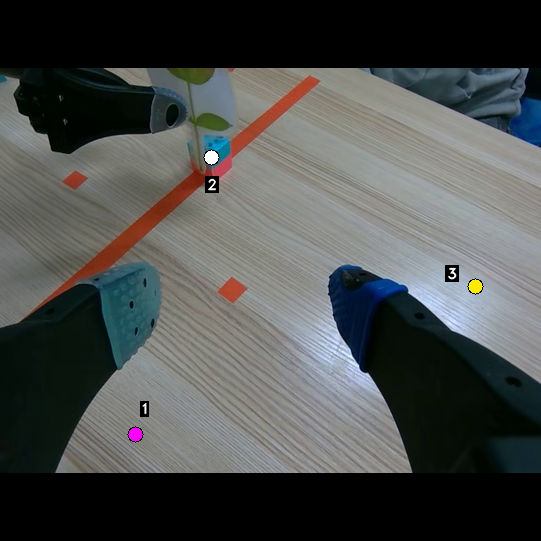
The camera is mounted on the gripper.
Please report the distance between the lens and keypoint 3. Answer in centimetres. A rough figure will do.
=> 32 cm
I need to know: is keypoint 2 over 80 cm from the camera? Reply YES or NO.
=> NO
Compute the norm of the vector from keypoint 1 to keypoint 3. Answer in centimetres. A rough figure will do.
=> 33 cm
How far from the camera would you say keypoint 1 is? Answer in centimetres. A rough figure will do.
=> 24 cm
